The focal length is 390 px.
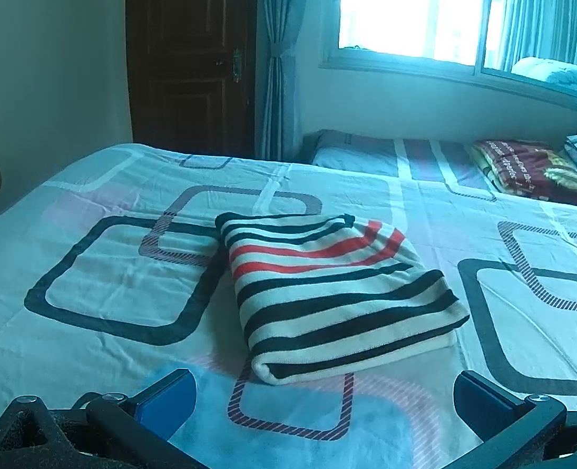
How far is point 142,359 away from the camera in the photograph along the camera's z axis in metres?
0.385

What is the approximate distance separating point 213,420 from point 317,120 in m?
2.051

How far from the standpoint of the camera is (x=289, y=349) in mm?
371

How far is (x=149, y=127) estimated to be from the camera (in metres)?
2.389

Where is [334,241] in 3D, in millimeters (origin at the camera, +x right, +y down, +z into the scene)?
(60, 9, 513)

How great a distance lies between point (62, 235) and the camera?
60.1 centimetres

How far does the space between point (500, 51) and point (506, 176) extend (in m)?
1.629

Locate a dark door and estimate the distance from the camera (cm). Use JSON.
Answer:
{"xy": [193, 36], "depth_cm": 207.7}

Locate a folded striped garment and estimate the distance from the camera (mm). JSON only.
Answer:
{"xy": [337, 293], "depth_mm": 417}

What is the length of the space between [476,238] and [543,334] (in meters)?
0.237

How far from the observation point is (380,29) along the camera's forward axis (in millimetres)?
2022

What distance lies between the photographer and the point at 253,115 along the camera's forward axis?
2244 mm

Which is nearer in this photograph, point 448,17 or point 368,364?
point 368,364

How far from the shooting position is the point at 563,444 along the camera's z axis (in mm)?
70

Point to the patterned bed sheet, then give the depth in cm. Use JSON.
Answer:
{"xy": [63, 326], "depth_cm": 42.4}

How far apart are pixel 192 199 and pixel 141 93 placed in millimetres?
1938

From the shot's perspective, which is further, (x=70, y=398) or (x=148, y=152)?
(x=148, y=152)

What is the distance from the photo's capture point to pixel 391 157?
6.050 ft

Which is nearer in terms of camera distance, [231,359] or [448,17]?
[231,359]

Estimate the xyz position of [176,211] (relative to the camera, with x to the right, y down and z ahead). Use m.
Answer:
(-0.198, -0.044, 0.679)
